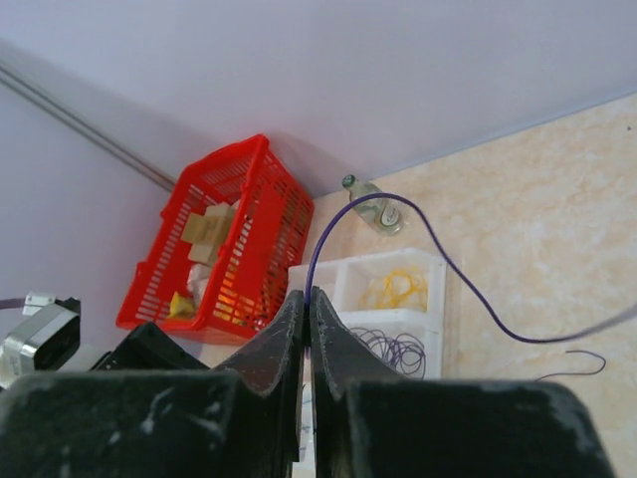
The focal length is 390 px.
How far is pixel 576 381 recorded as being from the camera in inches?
19.73

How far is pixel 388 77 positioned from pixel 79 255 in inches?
30.14

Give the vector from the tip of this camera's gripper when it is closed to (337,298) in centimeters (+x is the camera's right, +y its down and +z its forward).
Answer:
(3.9, 8.2, 56.5)

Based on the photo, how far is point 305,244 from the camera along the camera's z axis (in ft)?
3.152

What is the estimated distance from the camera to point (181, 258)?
0.984 m

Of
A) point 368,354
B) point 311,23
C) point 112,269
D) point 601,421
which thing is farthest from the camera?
point 112,269

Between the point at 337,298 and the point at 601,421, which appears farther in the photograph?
the point at 337,298

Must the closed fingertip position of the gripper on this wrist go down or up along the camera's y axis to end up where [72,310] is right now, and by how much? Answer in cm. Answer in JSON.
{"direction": "down", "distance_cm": 2.9}

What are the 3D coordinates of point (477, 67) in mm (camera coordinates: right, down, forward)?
(271, -299, 661)

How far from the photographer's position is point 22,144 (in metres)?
0.830

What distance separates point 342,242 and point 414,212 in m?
0.176

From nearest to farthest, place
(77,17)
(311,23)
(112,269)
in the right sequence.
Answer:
(311,23), (77,17), (112,269)

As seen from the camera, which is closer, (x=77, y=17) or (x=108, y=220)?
(x=77, y=17)

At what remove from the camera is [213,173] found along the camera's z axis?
1.015m

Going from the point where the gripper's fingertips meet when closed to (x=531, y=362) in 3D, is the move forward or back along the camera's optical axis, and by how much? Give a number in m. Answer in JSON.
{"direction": "forward", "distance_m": 0.394}

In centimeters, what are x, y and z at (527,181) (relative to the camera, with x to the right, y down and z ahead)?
(36.7, -10.7, 68.1)

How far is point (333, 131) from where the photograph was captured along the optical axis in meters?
0.847

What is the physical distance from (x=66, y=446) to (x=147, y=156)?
111.7 cm

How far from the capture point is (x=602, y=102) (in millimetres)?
665

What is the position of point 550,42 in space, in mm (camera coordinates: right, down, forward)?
(365, -314, 605)

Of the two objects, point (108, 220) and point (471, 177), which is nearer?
point (471, 177)

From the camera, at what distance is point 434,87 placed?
70.8 cm

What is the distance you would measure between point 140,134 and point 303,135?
415 millimetres

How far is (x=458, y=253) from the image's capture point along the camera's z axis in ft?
2.285

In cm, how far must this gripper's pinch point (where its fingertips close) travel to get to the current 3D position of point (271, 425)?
10.1

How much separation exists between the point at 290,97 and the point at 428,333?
521mm

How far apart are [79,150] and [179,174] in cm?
24.6
